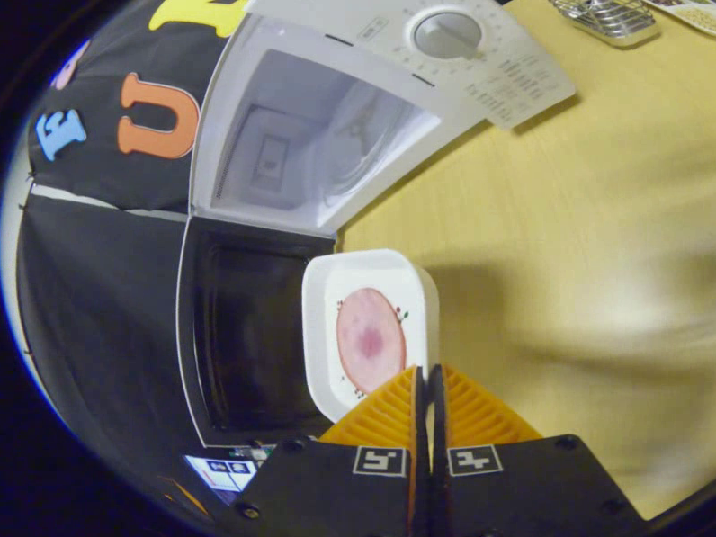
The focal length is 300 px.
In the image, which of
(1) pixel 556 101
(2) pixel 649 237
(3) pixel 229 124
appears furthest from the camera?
(3) pixel 229 124

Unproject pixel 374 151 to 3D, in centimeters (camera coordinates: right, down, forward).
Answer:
(1.5, -15.7, 32.0)

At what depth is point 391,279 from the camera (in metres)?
0.187

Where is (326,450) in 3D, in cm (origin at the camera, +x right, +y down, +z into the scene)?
(-1.3, 6.1, 7.0)

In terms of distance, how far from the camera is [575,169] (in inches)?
6.30

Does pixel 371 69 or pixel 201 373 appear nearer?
pixel 371 69

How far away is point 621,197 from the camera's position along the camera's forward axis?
12.9 cm

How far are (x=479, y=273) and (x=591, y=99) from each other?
20.6 cm

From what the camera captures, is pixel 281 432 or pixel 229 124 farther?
pixel 281 432

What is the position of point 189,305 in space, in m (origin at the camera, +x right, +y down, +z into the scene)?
(-0.225, 0.056, 0.331)

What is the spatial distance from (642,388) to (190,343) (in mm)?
453

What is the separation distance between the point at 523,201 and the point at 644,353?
16.6 cm

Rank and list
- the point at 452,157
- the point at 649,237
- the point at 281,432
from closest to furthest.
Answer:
the point at 649,237, the point at 452,157, the point at 281,432

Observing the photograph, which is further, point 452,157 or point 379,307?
point 452,157

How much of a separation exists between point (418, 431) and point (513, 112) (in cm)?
23.9

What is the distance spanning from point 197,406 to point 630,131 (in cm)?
54.5

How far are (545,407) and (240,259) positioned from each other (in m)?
0.418

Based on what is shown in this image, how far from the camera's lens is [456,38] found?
0.103 meters

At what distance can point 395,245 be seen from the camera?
35.2 centimetres

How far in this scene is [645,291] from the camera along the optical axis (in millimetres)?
113

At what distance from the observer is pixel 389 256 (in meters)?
0.169

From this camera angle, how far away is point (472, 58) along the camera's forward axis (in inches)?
4.85

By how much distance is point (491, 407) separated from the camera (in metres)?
0.094
